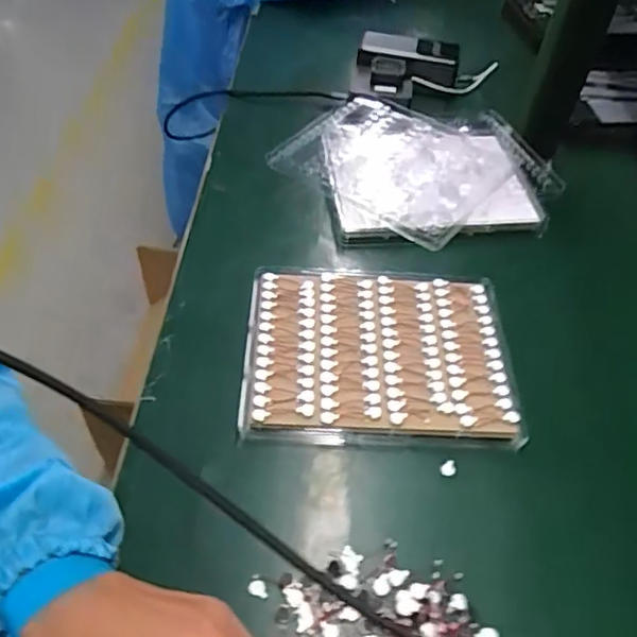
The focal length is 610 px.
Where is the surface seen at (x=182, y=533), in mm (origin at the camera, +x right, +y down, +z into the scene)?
(-90, 142, 402)

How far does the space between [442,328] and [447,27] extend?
2.462ft

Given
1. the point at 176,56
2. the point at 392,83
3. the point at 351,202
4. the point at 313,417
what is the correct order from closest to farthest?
1. the point at 313,417
2. the point at 351,202
3. the point at 392,83
4. the point at 176,56

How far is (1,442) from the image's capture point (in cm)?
33.7

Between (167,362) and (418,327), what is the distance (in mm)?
211

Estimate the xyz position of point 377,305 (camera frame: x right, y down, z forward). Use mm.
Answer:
(51, -11, 525)

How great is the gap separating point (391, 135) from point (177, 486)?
448 millimetres

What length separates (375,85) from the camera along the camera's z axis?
29.64 inches

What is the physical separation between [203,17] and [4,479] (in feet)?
3.204

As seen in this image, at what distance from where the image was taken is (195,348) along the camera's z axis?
19.89 inches

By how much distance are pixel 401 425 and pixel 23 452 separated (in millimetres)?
252

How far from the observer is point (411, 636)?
14.42 inches

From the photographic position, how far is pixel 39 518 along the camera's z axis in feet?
0.952

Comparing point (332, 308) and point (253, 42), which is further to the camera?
point (253, 42)

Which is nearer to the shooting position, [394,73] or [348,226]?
[348,226]

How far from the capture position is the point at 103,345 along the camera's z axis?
1672 millimetres

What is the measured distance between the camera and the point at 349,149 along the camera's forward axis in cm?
65.3

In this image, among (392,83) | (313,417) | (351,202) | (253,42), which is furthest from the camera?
(253,42)

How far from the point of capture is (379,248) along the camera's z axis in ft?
2.019

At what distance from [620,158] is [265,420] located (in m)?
0.602

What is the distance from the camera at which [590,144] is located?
2.554 feet

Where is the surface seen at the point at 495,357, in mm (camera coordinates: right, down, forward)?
(144, 32, 496)

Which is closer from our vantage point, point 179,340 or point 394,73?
point 179,340
